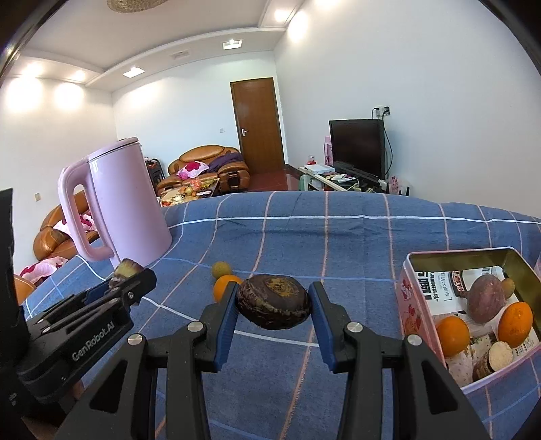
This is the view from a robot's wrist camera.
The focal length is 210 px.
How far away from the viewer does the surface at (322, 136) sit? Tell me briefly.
2.38 m from the camera.
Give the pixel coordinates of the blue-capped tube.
I can't answer that: there isn't a blue-capped tube in the photo.
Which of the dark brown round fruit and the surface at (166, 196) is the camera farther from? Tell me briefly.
Farther: the surface at (166, 196)
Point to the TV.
(358, 145)
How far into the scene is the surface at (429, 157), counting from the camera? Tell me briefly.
The camera is 0.95 m from the surface at (429, 157).
